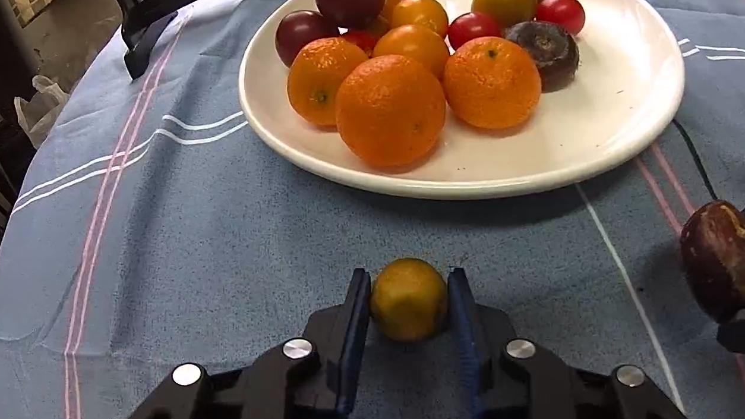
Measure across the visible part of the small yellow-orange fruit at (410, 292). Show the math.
Real size ≈ 2.9 cm
Edge pixels: (406, 342), (413, 257)
Apparent size = √((413 - 406)² + (342 - 257)²) = 85 px
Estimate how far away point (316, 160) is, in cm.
13.0
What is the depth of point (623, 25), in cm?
18.8
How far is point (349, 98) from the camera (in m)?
0.133
